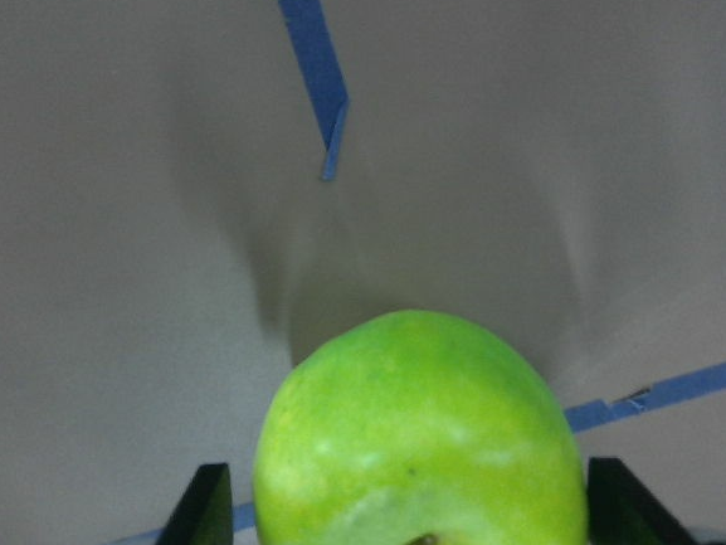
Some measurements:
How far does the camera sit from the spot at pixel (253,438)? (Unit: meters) Depth: 0.19 m.
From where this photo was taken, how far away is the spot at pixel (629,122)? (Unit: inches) Around 6 in.
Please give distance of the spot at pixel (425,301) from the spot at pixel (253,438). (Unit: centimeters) It comes to 7 cm.
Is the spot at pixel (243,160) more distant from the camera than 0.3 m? nope
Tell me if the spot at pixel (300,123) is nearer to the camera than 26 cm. yep
